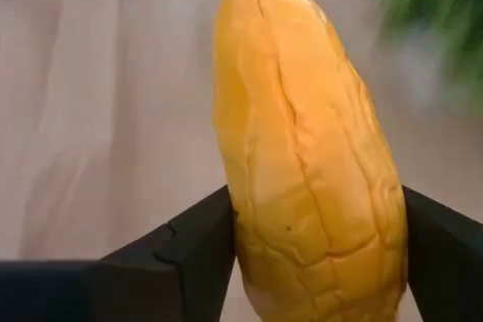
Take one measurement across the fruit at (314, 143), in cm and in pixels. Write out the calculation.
True span ≈ 4.2 cm
Opposite edges: (223, 160), (382, 132)
Apparent span = sqrt((382 - 223)^2 + (160 - 132)^2) = 161 px
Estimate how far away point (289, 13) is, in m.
0.086
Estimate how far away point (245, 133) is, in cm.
8.2
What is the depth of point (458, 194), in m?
0.209
